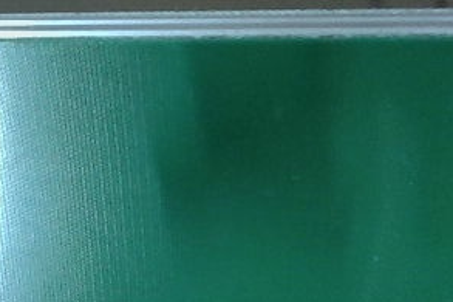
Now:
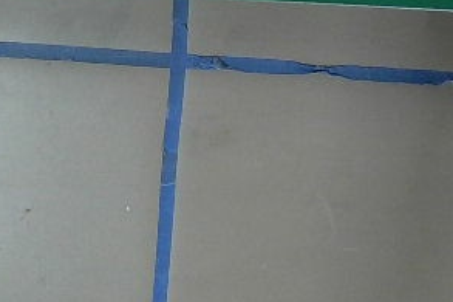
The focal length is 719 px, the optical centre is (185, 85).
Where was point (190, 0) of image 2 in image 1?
out of view
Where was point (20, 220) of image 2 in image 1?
out of view
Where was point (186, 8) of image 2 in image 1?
out of view
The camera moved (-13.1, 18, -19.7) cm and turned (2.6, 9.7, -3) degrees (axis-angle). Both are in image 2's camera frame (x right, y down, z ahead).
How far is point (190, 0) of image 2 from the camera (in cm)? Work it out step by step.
Same point in image 1: out of view, so can't triangulate
Depth: about 45.8 cm
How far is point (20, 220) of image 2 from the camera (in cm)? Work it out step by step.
Same point in image 1: out of view, so can't triangulate
Depth: about 49.1 cm
